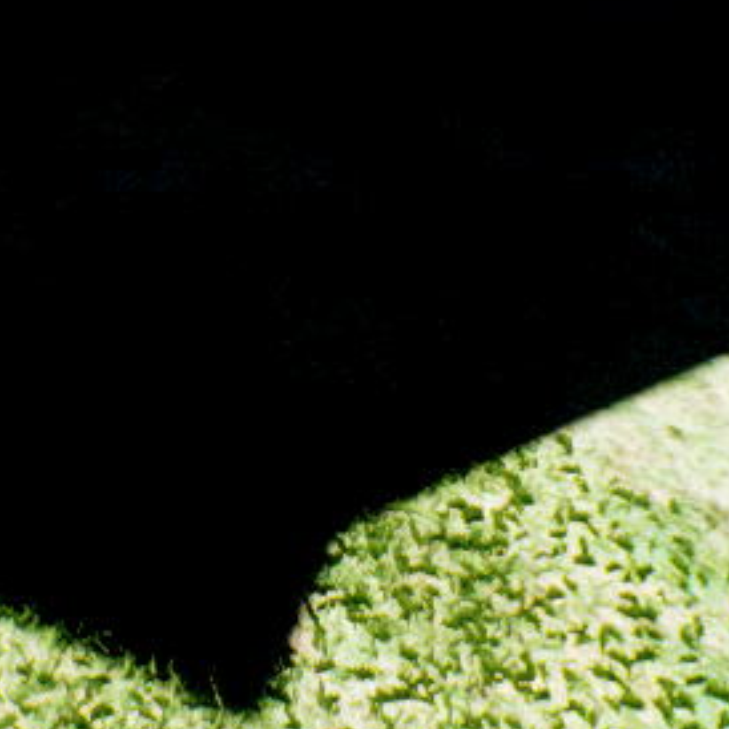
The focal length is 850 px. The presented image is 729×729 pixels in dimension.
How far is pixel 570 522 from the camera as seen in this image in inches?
166

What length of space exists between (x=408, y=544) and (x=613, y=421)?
1.37 meters

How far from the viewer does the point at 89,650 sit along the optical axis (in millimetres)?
3537

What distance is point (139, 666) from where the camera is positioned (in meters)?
3.53

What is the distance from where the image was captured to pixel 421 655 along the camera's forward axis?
12.1 ft

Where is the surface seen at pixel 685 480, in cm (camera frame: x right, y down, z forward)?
(150, 53, 443)

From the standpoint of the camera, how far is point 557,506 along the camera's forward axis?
4.21 m

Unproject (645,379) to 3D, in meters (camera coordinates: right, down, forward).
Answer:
(1.47, 0.05, 4.90)

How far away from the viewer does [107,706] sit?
3369 millimetres

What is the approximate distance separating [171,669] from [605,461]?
2.32 metres

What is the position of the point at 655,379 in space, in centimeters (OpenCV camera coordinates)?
(153, 5, 490)

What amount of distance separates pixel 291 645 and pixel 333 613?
24cm

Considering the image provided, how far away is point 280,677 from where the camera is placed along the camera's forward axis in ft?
11.4

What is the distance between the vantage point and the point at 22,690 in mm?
3387

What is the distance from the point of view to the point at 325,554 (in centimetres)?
395
